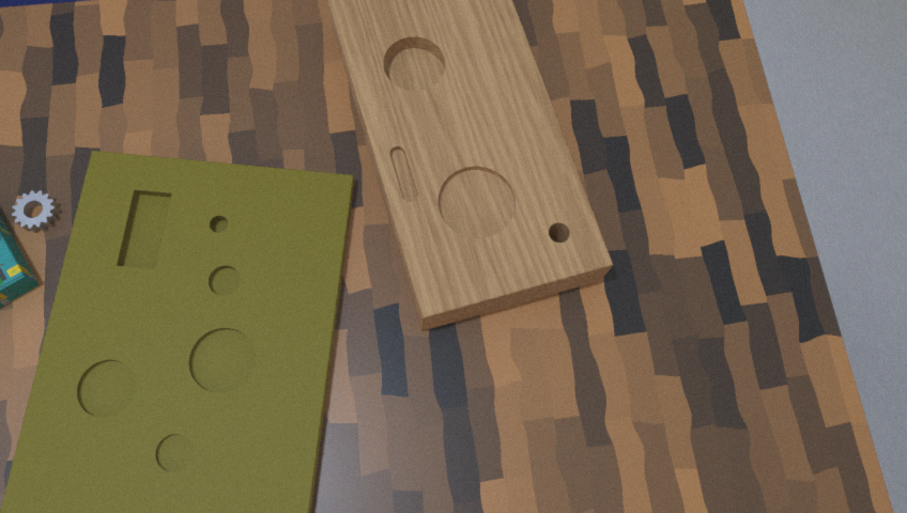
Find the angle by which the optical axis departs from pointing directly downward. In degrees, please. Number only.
19
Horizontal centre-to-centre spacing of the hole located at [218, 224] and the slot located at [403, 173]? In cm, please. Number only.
11
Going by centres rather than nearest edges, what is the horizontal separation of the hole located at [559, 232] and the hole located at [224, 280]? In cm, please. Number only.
19
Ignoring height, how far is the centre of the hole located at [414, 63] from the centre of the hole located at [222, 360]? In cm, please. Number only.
21
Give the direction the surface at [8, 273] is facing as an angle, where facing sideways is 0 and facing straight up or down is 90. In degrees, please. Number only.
90
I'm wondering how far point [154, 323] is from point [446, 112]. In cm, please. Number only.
20
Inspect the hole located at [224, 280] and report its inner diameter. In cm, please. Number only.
2
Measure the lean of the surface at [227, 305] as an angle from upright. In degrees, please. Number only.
90
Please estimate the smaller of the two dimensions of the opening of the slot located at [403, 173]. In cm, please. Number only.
1
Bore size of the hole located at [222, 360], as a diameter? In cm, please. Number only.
4
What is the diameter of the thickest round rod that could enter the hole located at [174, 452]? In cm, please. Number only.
2
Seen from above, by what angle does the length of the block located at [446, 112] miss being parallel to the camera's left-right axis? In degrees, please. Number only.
73
